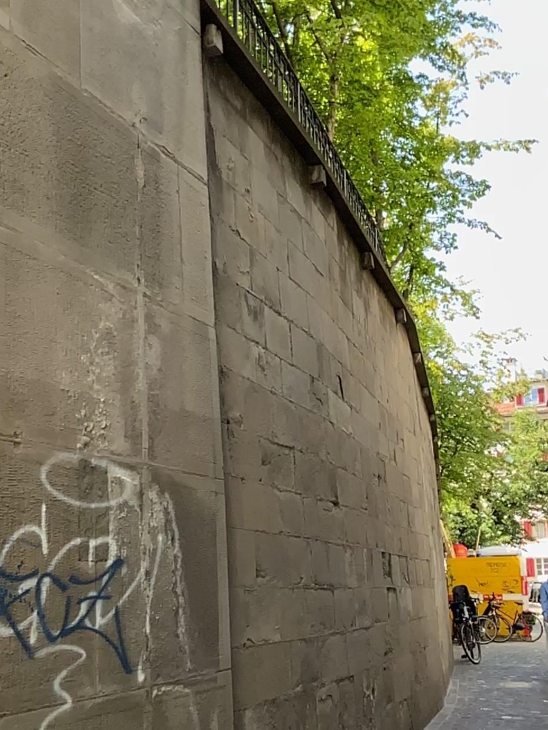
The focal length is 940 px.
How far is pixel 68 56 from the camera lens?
3.90m

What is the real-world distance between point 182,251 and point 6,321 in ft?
4.42

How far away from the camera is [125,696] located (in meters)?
3.57

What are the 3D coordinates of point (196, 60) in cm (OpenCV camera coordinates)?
(-40, -156, 500)

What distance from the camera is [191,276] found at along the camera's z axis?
4.51 meters

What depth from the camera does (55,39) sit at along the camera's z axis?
12.6ft

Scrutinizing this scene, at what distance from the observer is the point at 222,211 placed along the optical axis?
16.5 feet

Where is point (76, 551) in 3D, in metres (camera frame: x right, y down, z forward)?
(-0.72, 0.68, 3.42)

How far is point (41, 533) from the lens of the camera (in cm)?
326

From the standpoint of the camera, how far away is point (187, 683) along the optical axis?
4005 mm

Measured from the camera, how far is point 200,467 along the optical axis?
14.3 ft

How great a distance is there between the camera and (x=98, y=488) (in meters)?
3.61

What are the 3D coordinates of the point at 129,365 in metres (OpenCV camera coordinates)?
(-0.59, 0.01, 3.94)
